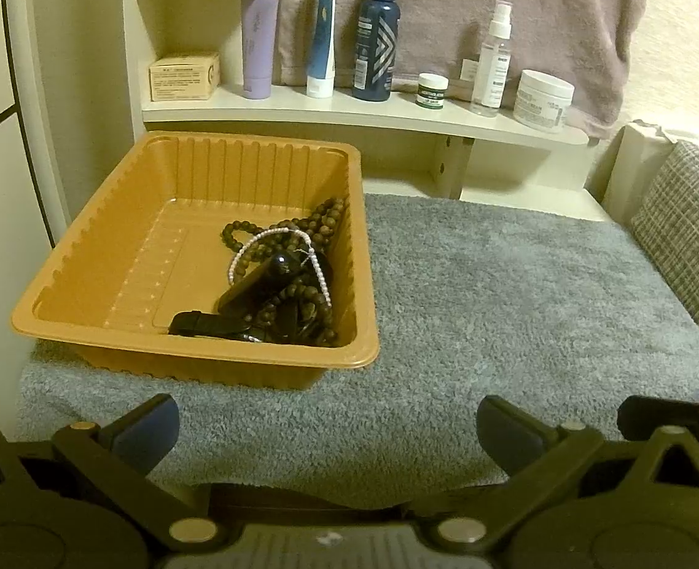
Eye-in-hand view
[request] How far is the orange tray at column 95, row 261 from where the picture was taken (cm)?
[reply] 29.9 cm
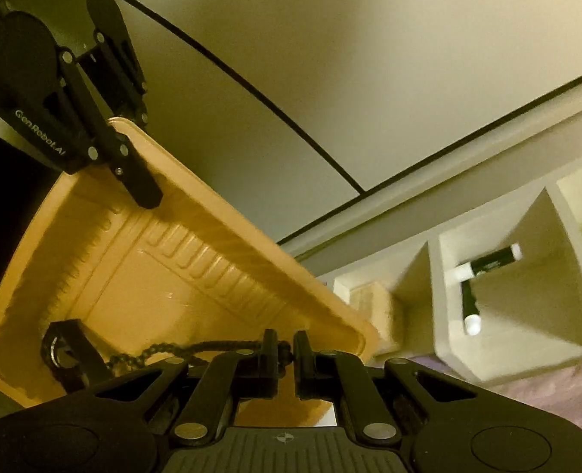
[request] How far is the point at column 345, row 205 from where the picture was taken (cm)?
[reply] 52.1 cm
